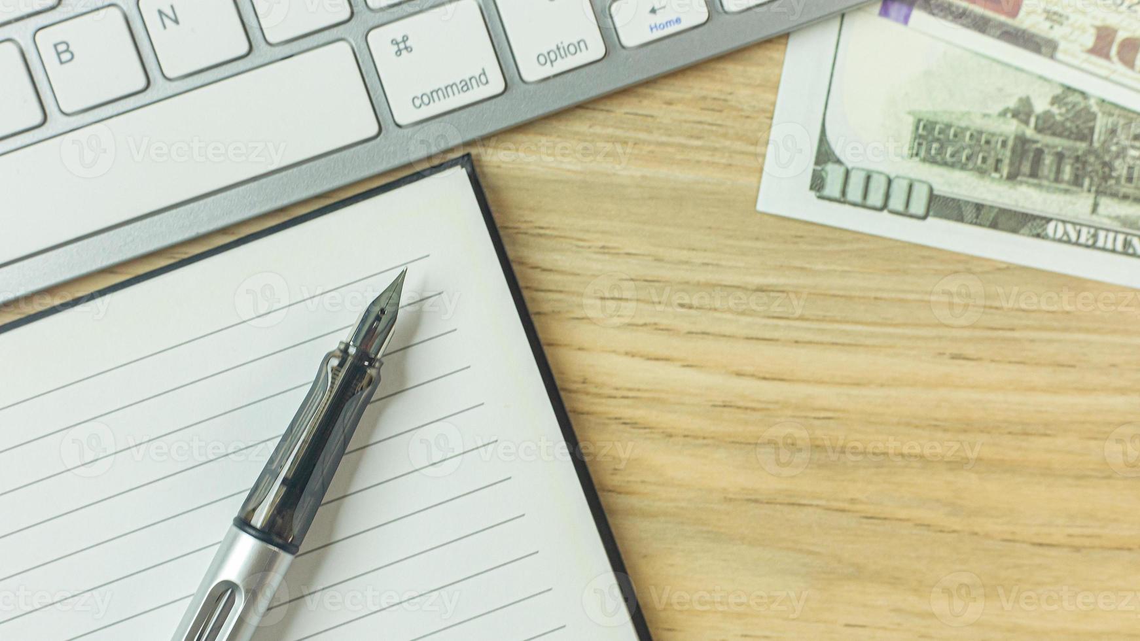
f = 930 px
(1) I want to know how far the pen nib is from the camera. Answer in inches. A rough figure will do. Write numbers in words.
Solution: six inches
